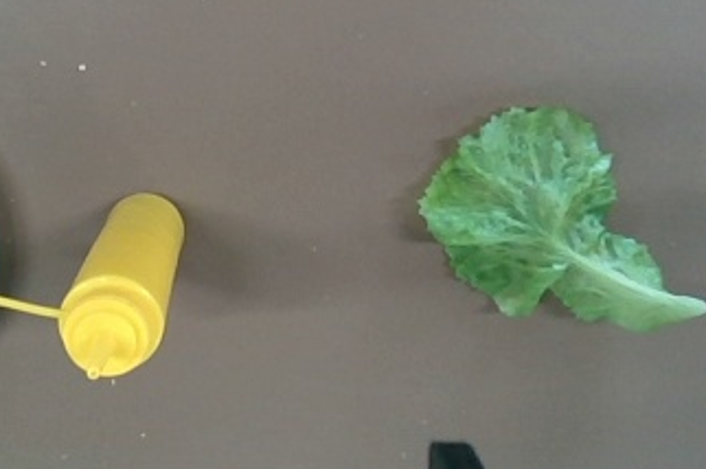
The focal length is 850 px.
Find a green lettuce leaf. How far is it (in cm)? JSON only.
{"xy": [518, 202], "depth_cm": 49.2}
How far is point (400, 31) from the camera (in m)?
0.49
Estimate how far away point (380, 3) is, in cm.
48.5
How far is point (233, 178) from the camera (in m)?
0.51
